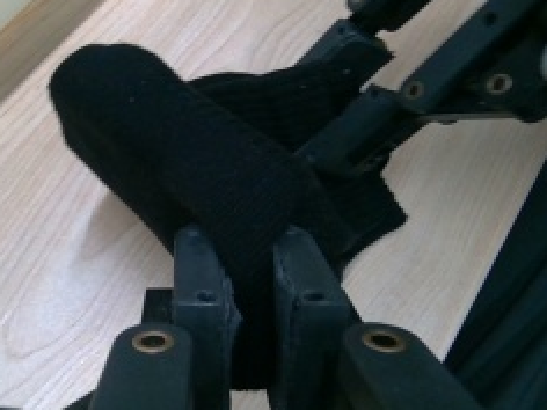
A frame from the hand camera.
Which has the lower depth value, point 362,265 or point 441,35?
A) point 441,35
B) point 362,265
B
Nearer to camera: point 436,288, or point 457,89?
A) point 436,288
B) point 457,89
B
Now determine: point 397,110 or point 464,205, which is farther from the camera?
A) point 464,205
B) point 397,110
A
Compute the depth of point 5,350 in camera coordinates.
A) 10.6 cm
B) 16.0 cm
B
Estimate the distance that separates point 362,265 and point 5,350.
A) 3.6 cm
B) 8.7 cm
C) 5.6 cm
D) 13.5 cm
D
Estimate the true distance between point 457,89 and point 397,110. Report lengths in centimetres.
1.6 cm
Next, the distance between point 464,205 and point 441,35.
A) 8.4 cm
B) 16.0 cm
A
